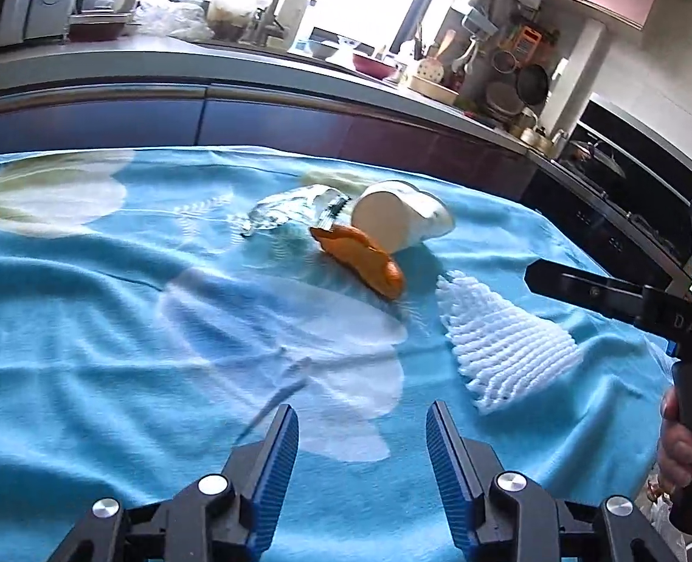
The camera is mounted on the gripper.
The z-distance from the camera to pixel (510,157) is 1384 millimeters.
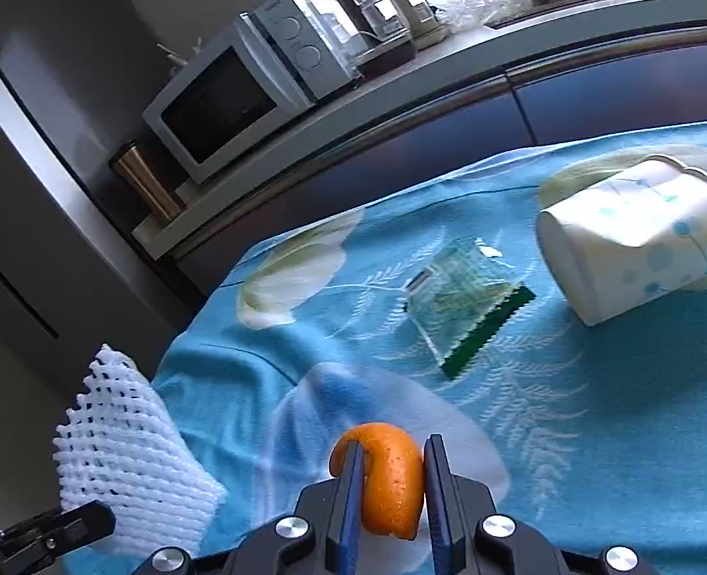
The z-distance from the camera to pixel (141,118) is 896 millimeters.
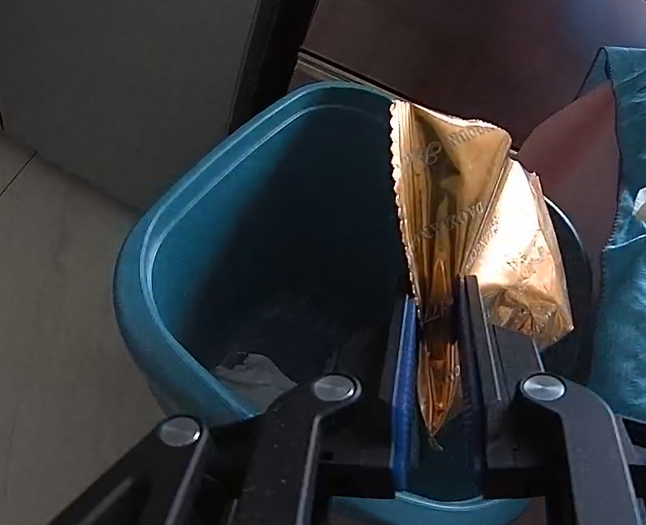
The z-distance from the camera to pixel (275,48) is 672 millimeters.
